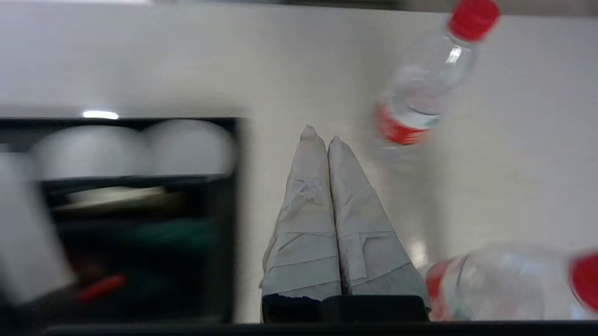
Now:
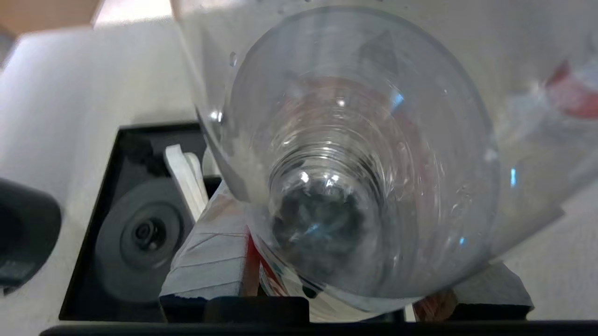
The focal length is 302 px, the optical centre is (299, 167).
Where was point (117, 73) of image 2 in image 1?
out of view
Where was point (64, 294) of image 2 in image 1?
out of view
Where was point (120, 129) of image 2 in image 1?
out of view
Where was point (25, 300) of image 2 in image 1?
out of view
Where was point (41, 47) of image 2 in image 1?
out of view
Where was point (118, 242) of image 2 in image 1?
out of view
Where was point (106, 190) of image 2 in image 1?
out of view
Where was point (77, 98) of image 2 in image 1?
out of view
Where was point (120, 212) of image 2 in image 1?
out of view
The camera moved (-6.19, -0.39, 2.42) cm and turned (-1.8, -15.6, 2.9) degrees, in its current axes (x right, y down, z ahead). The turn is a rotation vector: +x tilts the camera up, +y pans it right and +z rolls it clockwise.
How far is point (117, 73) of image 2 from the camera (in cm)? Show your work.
In image 1: out of view, so can't triangulate
Depth ≈ 46.0 cm
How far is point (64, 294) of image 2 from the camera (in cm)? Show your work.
In image 1: out of view, so can't triangulate
Depth ≈ 33.2 cm
